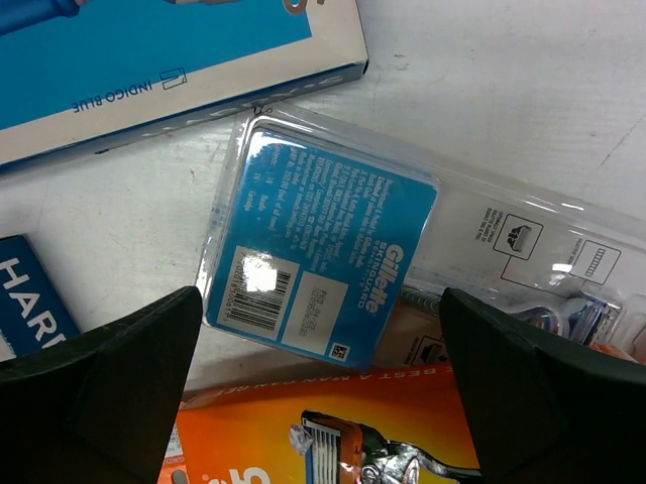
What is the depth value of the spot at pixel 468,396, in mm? 118
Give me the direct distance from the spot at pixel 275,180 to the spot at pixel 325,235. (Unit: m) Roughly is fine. 0.03
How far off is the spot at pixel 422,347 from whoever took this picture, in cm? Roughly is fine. 18
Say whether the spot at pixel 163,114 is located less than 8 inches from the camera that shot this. yep
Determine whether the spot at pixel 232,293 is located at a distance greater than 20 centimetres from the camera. nope
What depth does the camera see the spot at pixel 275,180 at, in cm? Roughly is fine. 14
